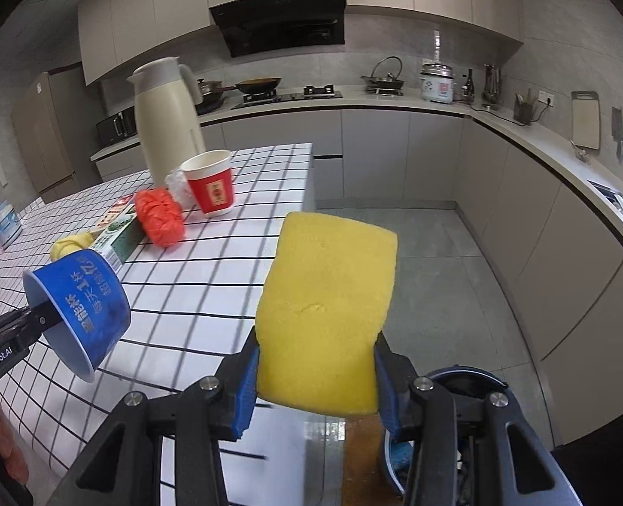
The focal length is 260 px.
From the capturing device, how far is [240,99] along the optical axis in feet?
5.61

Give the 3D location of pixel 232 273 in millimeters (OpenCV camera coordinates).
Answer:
(-79, 20, 256)

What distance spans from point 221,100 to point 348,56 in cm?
100.6

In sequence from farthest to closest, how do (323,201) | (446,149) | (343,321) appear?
(323,201) → (446,149) → (343,321)

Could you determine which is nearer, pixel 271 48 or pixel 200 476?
pixel 200 476

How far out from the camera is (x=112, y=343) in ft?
0.37

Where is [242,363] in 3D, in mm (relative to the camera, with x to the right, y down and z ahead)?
(-25, 40, 88)

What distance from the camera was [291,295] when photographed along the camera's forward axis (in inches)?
4.46

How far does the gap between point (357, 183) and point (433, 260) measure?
2.343 ft

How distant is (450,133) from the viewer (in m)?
1.39

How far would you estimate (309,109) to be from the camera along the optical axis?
1.41m

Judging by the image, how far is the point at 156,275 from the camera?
26.3 centimetres

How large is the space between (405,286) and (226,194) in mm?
1169

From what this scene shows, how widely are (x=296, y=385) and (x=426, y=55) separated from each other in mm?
2269

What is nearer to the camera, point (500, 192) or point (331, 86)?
point (500, 192)

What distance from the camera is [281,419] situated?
151mm

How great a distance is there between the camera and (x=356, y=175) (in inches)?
66.40

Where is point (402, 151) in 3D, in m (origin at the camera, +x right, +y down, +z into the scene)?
(0.581, -0.656, 1.532)

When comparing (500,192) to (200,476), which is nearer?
(200,476)

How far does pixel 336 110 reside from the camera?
138.8 centimetres

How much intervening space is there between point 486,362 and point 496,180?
94.7 centimetres

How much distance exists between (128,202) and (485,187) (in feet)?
5.39

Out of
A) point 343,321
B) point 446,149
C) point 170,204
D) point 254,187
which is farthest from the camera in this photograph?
point 446,149
